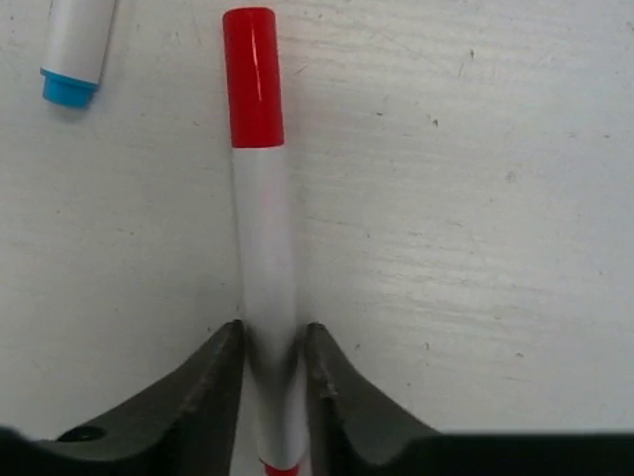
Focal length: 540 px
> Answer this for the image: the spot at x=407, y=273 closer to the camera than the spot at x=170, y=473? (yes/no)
no
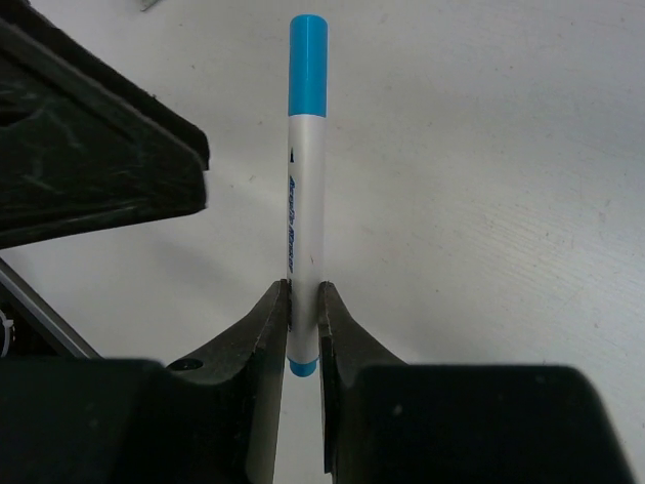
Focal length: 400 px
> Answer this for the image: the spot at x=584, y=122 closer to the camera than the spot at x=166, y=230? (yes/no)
yes
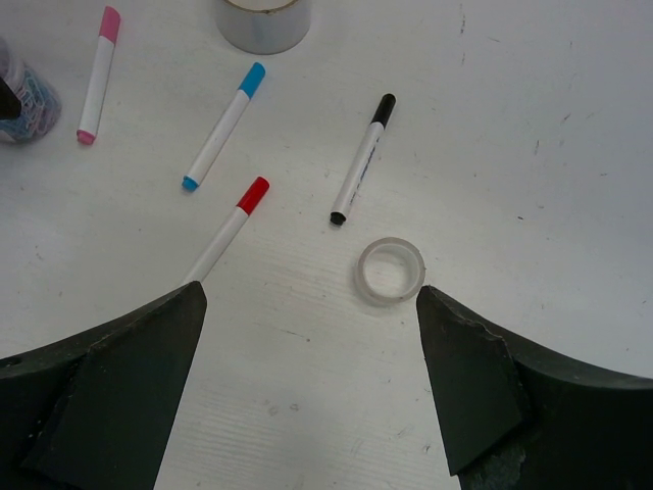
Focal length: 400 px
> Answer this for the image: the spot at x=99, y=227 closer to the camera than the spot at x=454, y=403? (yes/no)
no
